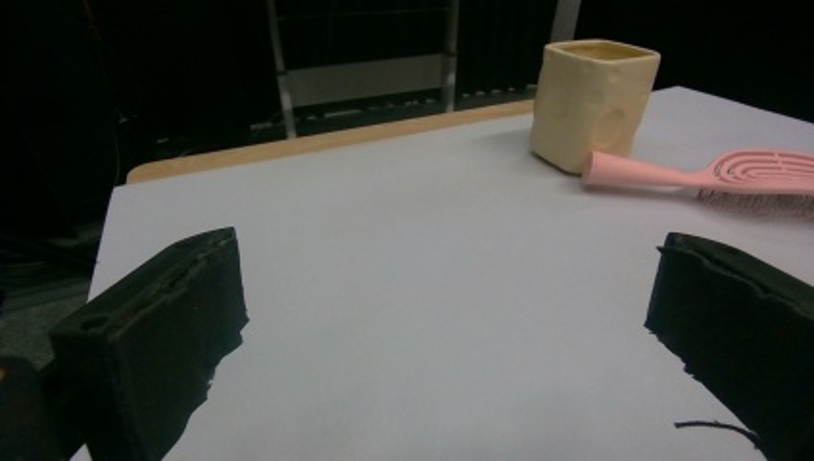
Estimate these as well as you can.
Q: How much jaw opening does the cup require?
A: 10.0 centimeters.
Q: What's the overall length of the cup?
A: 14.2 centimeters.
